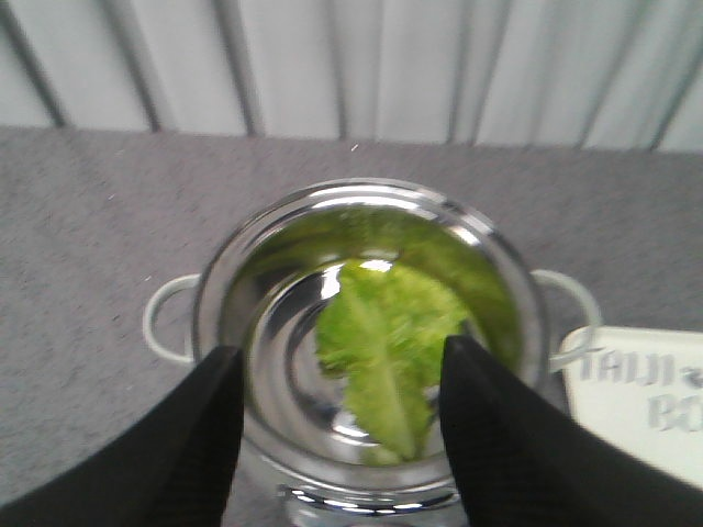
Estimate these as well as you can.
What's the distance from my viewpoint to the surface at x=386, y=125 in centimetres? Close to 66.4 centimeters.
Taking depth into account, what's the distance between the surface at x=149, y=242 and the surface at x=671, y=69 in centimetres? Roughly 59.3 centimeters in a straight line.
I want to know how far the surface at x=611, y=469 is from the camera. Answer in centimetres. Close to 7.0 centimeters.
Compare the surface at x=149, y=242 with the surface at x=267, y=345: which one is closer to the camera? The surface at x=267, y=345, by the look of it.
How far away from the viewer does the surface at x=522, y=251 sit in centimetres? Its depth is about 57.0 centimeters.
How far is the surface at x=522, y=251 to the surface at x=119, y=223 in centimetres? They're about 44.3 centimeters apart.
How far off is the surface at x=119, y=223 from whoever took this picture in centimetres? I'd say 61.6 centimeters.
